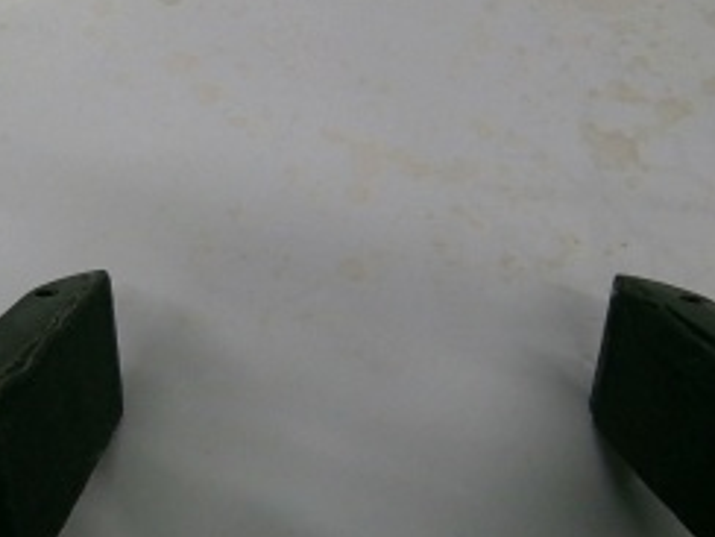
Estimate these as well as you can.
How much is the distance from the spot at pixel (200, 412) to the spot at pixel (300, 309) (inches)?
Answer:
1.0 in
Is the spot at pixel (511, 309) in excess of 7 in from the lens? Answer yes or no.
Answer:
No
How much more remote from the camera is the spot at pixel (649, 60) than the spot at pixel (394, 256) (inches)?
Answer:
1.2 in
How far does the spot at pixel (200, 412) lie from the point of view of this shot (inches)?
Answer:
3.9 in
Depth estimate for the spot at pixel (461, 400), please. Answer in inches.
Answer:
4.1 in
